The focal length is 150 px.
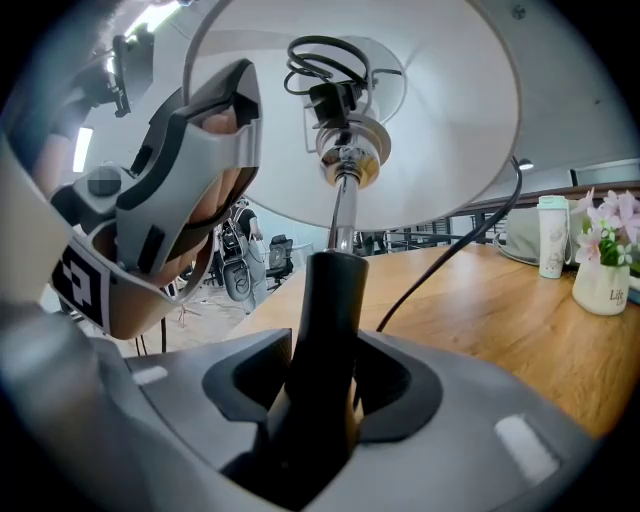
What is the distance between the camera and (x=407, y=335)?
0.190 metres

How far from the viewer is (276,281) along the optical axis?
8.738 ft

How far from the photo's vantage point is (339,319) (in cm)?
7.5
